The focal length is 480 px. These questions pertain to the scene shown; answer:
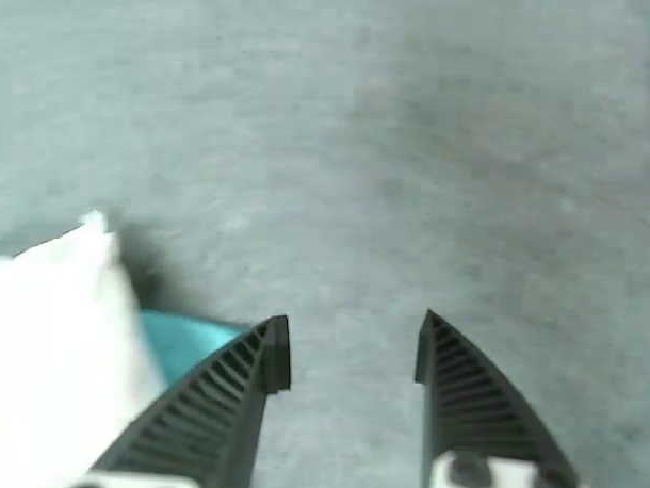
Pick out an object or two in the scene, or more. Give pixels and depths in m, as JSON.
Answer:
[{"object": "folded white shirt", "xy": [42, 332], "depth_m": 0.212}, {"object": "teal shirt", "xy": [184, 338], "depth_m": 0.243}]

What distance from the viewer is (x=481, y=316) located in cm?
25.5

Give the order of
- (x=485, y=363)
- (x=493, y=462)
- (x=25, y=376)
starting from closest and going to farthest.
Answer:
1. (x=493, y=462)
2. (x=485, y=363)
3. (x=25, y=376)

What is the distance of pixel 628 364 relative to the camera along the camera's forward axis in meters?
0.252

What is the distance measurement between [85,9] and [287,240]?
168 millimetres

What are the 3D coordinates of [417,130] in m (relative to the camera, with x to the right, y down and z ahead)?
(0.047, -0.058, 0.251)

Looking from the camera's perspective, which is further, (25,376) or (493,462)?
(25,376)

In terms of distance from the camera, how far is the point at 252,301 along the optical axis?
0.859 ft

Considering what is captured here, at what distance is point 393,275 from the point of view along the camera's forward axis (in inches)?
10.09

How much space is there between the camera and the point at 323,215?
25.7 cm

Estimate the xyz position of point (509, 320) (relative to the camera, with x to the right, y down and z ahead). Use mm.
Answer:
(95, 39, 254)

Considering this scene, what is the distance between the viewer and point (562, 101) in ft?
0.805

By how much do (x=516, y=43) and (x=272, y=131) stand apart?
0.425ft

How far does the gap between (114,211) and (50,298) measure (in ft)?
0.218

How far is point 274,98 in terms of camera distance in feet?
0.836

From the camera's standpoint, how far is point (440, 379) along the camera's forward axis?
0.340ft

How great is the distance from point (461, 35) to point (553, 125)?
6.4cm

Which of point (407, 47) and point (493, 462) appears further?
point (407, 47)
